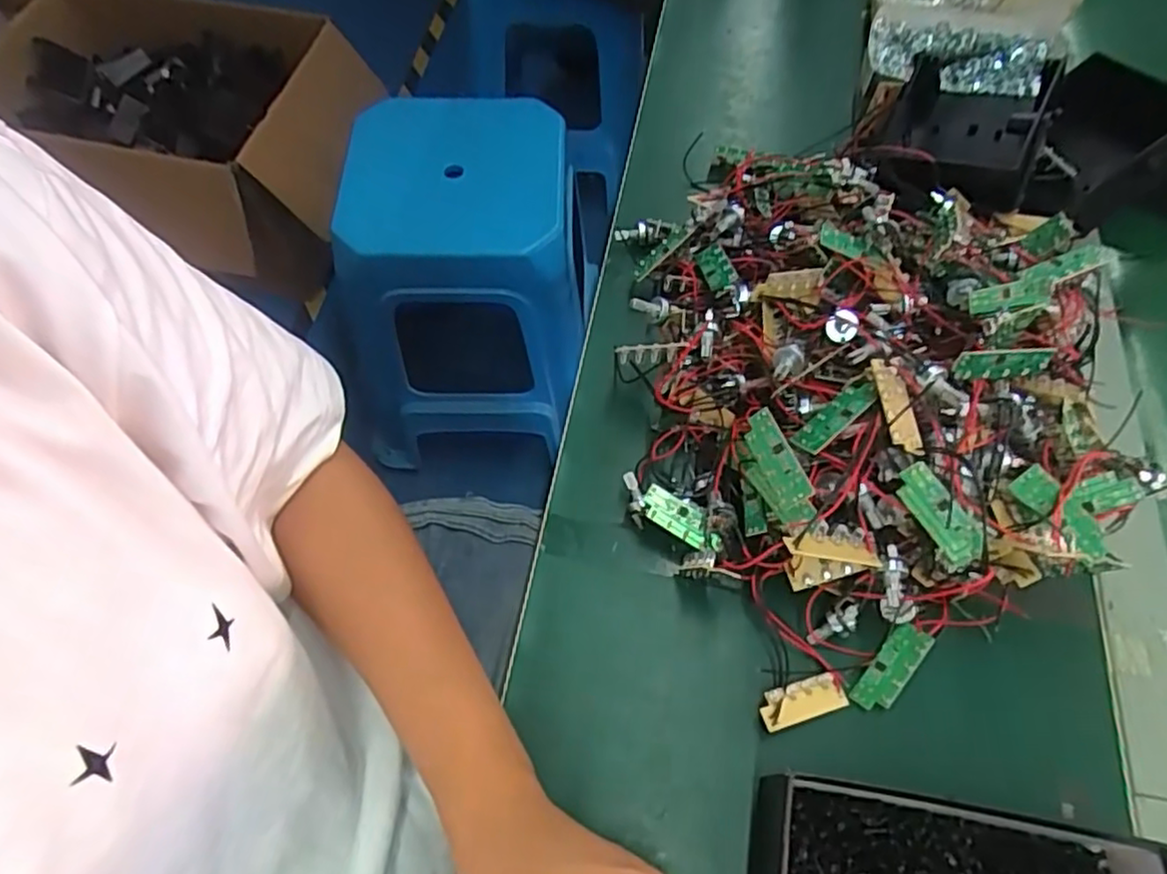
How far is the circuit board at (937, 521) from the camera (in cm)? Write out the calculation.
Opposite edges: (910, 465), (975, 563)
Real size ~ 5.2 cm
Size in pixels = sqrt((975 - 910)**2 + (563 - 465)**2) = 118 px
Focal length ~ 690 px
Depth = focal length * real size / size in pixels = 690 * 5.2 / 118 = 30.4 cm
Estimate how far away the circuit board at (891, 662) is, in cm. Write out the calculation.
Opposite edges: (918, 629), (862, 709)
Real size ~ 4.8 cm
Size in pixels = sqrt((918 - 862)**2 + (709 - 629)**2) = 98 px
Depth = focal length * real size / size in pixels = 690 * 4.8 / 98 = 33.8 cm
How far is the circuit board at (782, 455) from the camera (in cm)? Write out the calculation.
Opposite edges: (751, 415), (802, 500)
Real size ~ 4.7 cm
Size in pixels = sqrt((802 - 751)**2 + (500 - 415)**2) = 99 px
Depth = focal length * real size / size in pixels = 690 * 4.7 / 99 = 32.8 cm
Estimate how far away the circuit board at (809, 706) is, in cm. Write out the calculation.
Opposite edges: (760, 716), (843, 687)
Real size ~ 4.3 cm
Size in pixels = sqrt((843 - 760)**2 + (716 - 687)**2) = 88 px
Depth = focal length * real size / size in pixels = 690 * 4.3 / 88 = 33.7 cm
